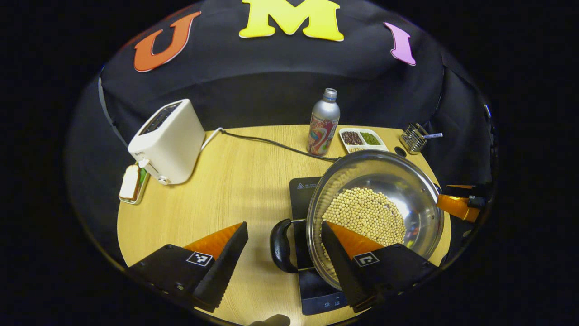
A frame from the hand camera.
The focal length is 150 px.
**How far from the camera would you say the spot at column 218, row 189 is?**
29.9 centimetres

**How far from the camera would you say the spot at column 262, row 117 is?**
45.4 centimetres

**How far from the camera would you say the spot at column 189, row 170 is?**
30.1 centimetres

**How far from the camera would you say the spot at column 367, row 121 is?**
54.9 centimetres

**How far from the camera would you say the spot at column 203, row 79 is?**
30.8 centimetres

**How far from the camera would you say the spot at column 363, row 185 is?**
23.2 centimetres

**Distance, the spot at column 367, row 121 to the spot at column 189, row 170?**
69.2 centimetres

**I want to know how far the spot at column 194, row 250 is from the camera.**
7.3 centimetres

